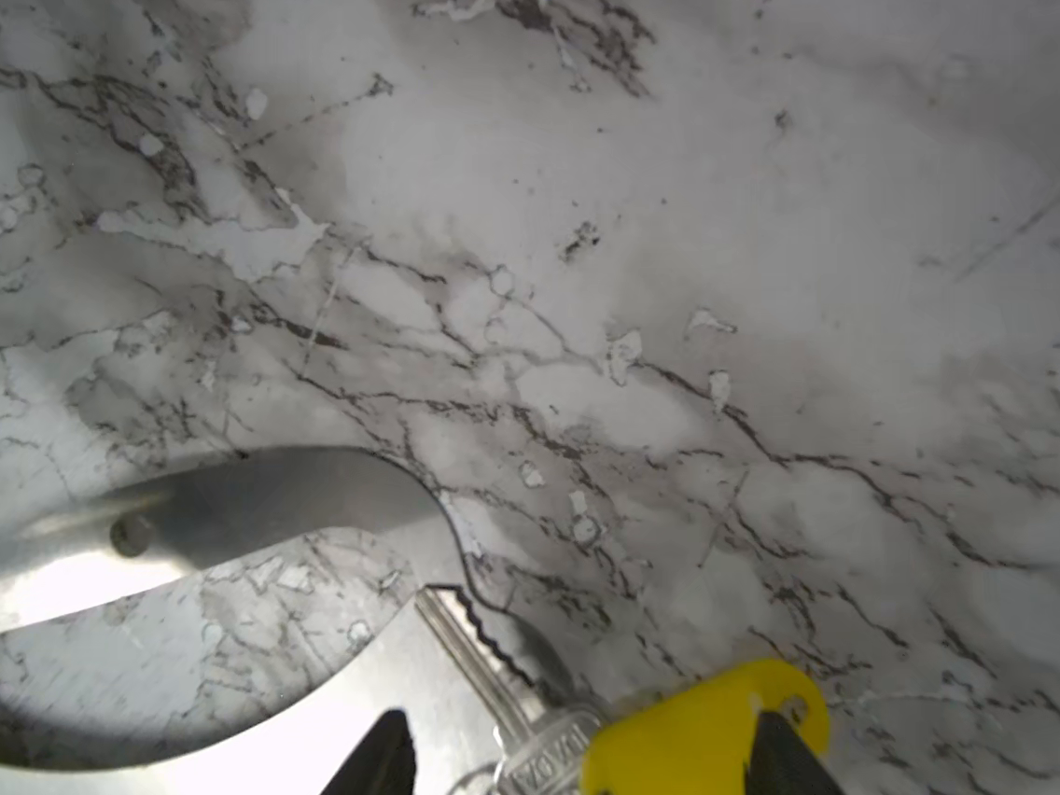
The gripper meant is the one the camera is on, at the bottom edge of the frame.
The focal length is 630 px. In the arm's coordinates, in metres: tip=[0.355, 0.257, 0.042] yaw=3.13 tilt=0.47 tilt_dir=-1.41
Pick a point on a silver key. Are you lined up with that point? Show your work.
Silver key: pixel (547, 735)
Going straight down, the gripper lands at: (591, 665)
Gap right in the image ≈ -0.009 m
Gap up in the image ≈ -0.013 m
Image right, in the arm's axes = (cos(yaw), sin(yaw)) = (cos(3.13), sin(3.13)) = (-1.000, 0.012)
Image up, in the arm's axes = (-sin(yaw), cos(yaw)) = (-0.012, -1.000)
Move = gap right × image right + gap up × image up = -0.009 × (-1.000, 0.012) + (-0.013) × (-0.012, -1.000) = (0.009, 0.013) m
Target = tip + move = (0.355, 0.257) + (0.009, 0.013) = (0.364, 0.270) m
Length of the move = √(0.009² + 0.013²) = 0.016 m
Lined up (within 0.02 m)? 0.016 < 0.02, so yes
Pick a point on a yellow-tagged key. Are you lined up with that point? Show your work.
Yellow-tagged key: pixel (664, 762)
Going straight down, the gripper lands at: (591, 665)
Gap right in the image ≈ 0.014 m
Gap up in the image ≈ -0.014 m
Image right, in the arm's axes = (cos(yaw), sin(yaw)) = (cos(3.13), sin(3.13)) = (-1.000, 0.012)
Image up, in the arm's axes = (-sin(yaw), cos(yaw)) = (-0.012, -1.000)
Move = gap right × image right + gap up × image up = 0.014 × (-1.000, 0.012) + (-0.014) × (-0.012, -1.000) = (-0.014, 0.014) m
Target = tip + move = (0.355, 0.257) + (-0.014, 0.014) = (0.341, 0.271) m
Length of the move = √((-0.014)² + 0.014²) = 0.01980 m
Lined up (within 0.02 m)? 0.01980 < 0.02, so yes
